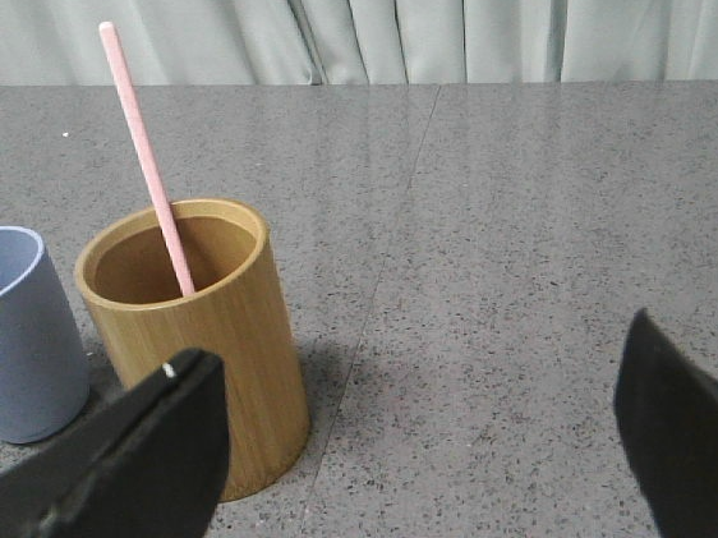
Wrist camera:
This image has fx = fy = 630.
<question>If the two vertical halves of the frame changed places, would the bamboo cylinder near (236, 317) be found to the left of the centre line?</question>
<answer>no</answer>
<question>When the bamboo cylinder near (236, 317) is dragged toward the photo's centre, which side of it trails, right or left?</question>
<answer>left</answer>
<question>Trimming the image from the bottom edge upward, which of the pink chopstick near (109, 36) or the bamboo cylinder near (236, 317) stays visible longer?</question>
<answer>the pink chopstick</answer>
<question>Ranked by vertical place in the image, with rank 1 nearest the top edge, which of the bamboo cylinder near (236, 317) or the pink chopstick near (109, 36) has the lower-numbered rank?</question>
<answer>the pink chopstick</answer>
